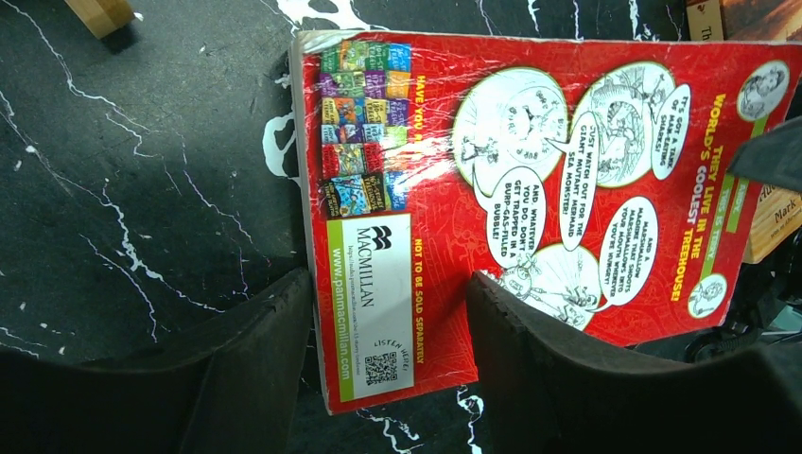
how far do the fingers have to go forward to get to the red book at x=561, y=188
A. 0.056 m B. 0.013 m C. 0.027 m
C.
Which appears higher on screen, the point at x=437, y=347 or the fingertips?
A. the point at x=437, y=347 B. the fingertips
B.
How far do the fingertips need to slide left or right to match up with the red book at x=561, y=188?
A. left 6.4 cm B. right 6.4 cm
B.
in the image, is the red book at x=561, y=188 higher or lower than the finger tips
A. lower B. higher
B.
